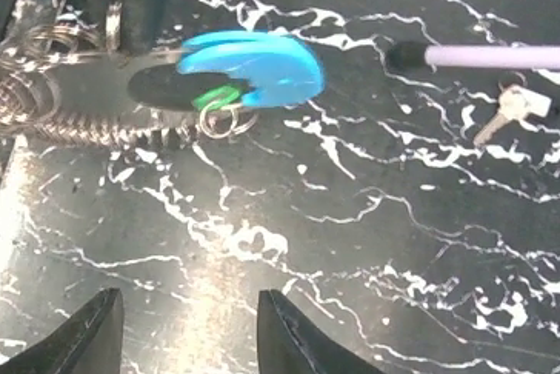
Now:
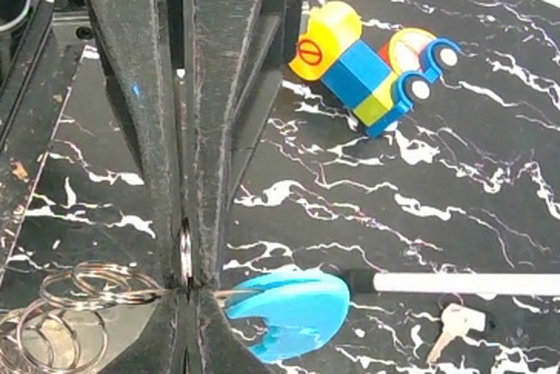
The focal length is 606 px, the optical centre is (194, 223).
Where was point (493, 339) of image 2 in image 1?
[554, 125]
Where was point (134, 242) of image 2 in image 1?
[180, 5]
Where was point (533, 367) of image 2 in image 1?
out of view
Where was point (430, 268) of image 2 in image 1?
[496, 45]
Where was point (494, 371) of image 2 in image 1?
[548, 158]
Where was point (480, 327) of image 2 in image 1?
[542, 112]
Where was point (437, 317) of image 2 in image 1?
[495, 99]
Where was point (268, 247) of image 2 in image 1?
[319, 15]
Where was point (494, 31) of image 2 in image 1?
out of view
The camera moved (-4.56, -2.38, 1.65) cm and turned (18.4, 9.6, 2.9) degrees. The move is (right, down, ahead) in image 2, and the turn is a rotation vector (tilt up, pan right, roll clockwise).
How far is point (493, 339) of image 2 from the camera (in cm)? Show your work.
Same point in image 1: (554, 125)
Lens distortion: small
Without the rotation = (554, 125) rotated by (-18.4, -9.6, -2.9) degrees = (426, 307)
Shift in x = 426 - 493 = -67 px
Pixels from centre = 426 - 194 = 232 px
Depth = (focal length * move right - pixels from centre * move ahead) / shift = (606 * (-4.56) - 232 * 1.65) / (-67) = (-2763.36 - 382.8) / (-67) = -3146.16 / (-67) = 47.0 cm
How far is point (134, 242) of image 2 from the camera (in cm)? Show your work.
Same point in image 1: (180, 5)
Lens distortion: small
Without the rotation = (180, 5) rotated by (-18.4, -9.6, -2.9) degrees = (74, 210)
Shift in x = 74 - 134 = -60 px
Pixels from centre = 74 - 194 = -120 px
Depth = (focal length * move right - pixels from centre * move ahead) / shift = (606 * (-4.56) - (-120) * 1.65) / (-60) = (-2763.36 - (-198)) / (-60) = -2565.36 / (-60) = 42.8 cm
